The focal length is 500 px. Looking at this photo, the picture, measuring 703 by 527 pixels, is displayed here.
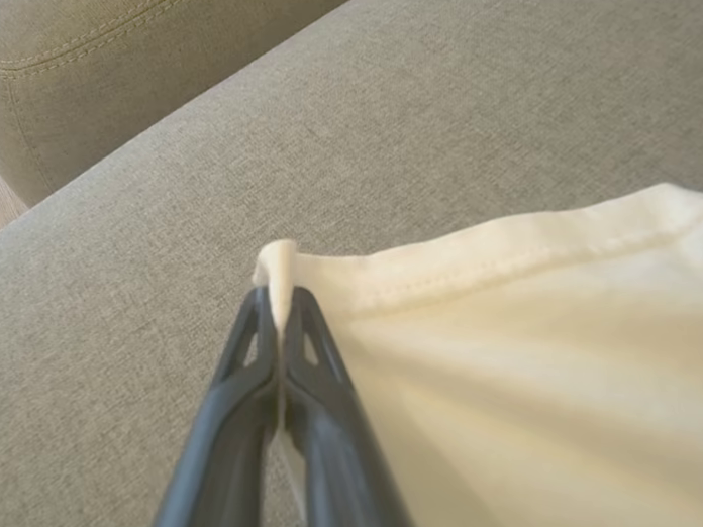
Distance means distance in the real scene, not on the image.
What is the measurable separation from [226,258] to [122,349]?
41 millimetres

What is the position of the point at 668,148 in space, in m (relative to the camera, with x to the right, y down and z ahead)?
(0.088, -0.032, 0.150)

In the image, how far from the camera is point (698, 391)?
12.2cm

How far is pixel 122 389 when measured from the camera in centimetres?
13.3

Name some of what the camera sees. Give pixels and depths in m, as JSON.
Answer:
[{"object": "garment", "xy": [591, 359], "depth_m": 0.125}]

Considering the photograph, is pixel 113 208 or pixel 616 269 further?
pixel 113 208

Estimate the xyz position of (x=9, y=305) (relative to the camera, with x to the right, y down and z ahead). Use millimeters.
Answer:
(-116, 14, 152)

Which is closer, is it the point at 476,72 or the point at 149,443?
the point at 149,443

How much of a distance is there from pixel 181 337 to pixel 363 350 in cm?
5.3

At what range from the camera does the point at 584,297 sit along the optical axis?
0.13 metres

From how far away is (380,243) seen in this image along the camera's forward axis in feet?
0.47

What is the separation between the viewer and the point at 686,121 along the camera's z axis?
0.15 m

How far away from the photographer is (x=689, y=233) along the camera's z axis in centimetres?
13.7

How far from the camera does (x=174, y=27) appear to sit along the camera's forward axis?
0.947ft

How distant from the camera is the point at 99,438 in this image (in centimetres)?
12.7

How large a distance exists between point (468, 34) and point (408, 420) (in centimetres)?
13.7

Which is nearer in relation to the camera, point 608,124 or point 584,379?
point 584,379

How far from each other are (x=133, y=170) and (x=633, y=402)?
168 mm
